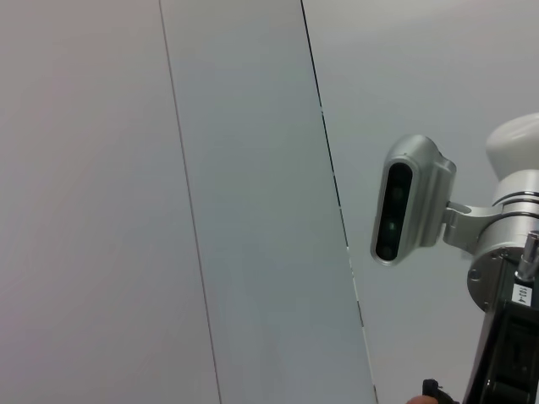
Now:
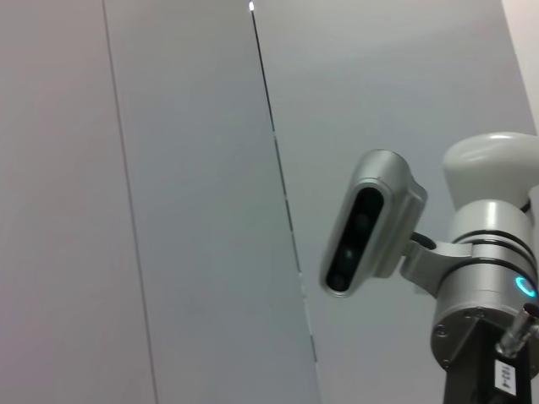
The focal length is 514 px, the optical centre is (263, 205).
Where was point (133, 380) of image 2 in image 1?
[192, 334]
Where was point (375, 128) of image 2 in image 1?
[422, 98]
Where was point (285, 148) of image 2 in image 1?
[332, 120]
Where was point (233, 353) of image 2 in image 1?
[282, 315]
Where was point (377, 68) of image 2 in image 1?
[425, 37]
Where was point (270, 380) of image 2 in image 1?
[318, 342]
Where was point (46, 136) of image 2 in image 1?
[111, 112]
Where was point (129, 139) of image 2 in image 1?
[184, 114]
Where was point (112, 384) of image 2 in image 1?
[175, 336]
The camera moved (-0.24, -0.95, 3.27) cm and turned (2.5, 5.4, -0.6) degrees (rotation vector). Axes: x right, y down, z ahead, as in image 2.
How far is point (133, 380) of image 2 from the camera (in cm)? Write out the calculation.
Match in image 1: (192, 334)
Lens distortion: small
Without the rotation = (192, 334) rotated by (-2.5, -5.4, 0.6) degrees = (139, 360)
Shift in y = 360 − 380 = -20 px
Pixels from centre = 360 − 205 = 155 px
Depth = (focal length × move down − pixels from centre × move ahead) ÷ shift = (514 × (-0.95) − 155 × 3.27) ÷ (-20) = (-488.3 − 506.85) ÷ (-20) = -995.15 ÷ (-20) = 49.8 cm
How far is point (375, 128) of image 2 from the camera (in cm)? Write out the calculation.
Match in image 1: (422, 98)
Lens distortion: small
Without the rotation = (422, 98) rotated by (-2.5, -5.4, 0.6) degrees = (370, 125)
Shift in x = 370 − 375 = -5 px, too small to triangulate
Depth by eye ≈ 86.9 cm
